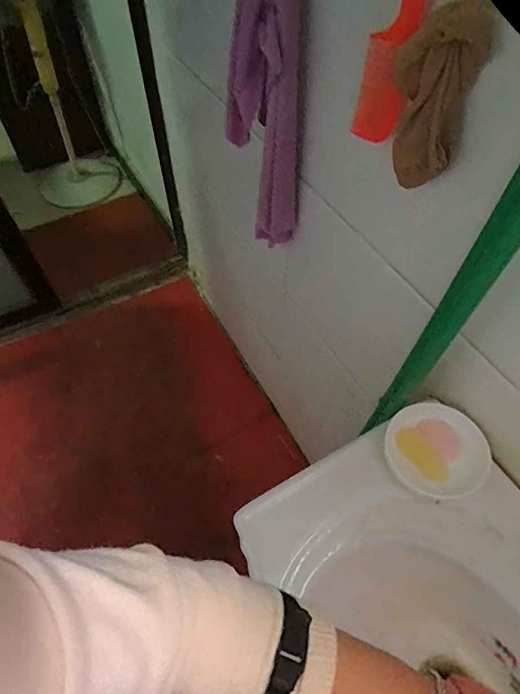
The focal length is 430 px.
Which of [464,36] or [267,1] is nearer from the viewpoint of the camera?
[464,36]

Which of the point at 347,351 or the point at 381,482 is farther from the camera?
the point at 347,351

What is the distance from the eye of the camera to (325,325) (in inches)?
42.58

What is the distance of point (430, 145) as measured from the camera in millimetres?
433

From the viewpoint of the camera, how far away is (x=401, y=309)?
3.300 feet

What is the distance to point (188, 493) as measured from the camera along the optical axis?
1.394 m

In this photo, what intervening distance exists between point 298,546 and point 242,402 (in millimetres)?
950

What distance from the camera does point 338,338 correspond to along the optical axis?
3.581 feet

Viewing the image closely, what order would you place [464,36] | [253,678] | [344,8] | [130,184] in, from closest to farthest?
[253,678] < [464,36] < [344,8] < [130,184]

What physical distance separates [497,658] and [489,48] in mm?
669

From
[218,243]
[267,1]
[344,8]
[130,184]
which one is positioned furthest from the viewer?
[130,184]

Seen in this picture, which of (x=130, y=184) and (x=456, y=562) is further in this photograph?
(x=130, y=184)

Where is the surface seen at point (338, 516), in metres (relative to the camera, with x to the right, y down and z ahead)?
(0.101, 0.219, 0.558)

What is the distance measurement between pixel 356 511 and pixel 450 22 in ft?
1.693

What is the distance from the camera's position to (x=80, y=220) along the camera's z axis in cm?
177.9

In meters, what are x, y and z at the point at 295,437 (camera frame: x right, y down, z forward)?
(0.108, 0.282, 1.338)

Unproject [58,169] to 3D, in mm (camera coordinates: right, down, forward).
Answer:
(-915, -802, 1918)

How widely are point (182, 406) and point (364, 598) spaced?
1083 mm

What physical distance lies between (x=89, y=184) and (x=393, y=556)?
2102 mm

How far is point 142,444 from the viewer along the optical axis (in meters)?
1.522

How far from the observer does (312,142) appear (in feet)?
2.333

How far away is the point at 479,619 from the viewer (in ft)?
1.797

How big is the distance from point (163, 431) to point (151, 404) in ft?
0.369
